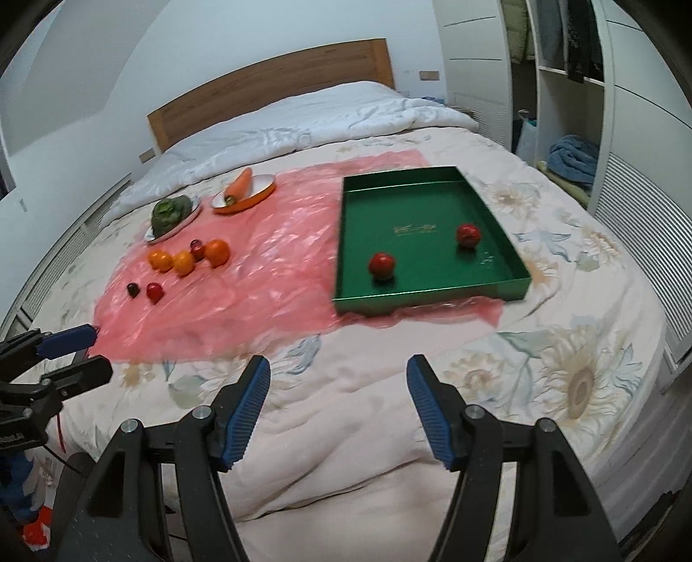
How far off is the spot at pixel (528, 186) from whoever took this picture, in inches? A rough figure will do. Around 16 in
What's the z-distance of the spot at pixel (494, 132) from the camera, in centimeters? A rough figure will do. Around 126 cm
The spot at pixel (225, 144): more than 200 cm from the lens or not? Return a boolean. False
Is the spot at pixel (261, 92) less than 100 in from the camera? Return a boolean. True
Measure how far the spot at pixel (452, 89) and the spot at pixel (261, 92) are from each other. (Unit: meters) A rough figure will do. Around 1.42 m
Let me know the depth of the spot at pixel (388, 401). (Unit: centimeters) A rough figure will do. Around 19 cm
